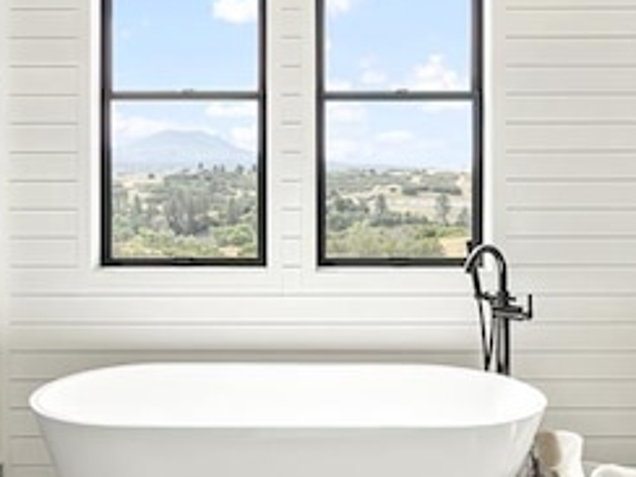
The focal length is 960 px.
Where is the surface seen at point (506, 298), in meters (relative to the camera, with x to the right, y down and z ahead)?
(0.69, 0.22, 3.58)

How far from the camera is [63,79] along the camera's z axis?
149 inches

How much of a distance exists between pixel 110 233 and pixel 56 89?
0.64 metres

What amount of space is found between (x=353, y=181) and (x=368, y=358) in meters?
0.74

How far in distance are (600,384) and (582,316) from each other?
28 cm

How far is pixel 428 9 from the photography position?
13.2 ft

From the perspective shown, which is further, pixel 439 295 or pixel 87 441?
pixel 439 295

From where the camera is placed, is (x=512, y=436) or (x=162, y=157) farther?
(x=162, y=157)

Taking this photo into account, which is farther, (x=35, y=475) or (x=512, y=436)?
(x=35, y=475)

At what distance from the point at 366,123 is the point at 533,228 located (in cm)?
80

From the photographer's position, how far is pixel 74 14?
377cm

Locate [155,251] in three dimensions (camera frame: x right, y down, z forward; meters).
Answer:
(-0.69, 0.05, 4.05)

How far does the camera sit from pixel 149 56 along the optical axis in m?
4.02

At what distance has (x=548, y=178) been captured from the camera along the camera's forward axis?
3.84 meters

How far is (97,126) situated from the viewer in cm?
391

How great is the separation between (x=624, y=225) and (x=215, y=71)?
5.83ft

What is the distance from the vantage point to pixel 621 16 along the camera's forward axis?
3792 millimetres

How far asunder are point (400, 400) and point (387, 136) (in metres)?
1.09

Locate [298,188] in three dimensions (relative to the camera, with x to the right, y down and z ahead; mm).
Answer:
(-79, -201, 3838)

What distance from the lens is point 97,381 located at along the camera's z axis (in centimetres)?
351

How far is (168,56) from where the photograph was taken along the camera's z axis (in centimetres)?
402
